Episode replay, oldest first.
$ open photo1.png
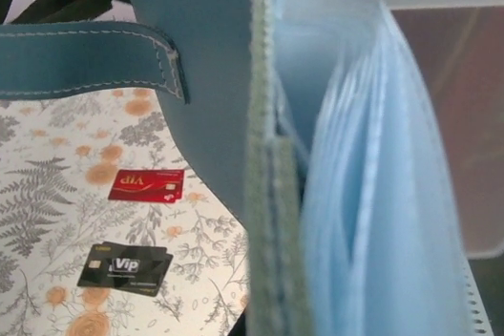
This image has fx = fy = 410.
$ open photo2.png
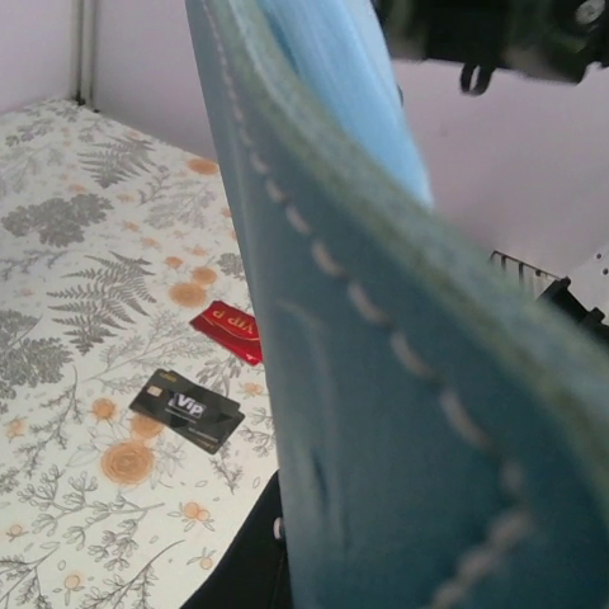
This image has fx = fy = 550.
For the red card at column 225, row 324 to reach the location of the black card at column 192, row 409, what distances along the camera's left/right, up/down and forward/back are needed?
1.4cm left, then 7.3cm down, then 9.4cm back

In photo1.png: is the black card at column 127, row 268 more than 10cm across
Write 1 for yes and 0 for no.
0

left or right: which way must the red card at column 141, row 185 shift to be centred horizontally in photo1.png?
right

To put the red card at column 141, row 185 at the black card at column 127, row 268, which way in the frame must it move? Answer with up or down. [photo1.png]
down

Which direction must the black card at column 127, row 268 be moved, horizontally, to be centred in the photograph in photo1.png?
right

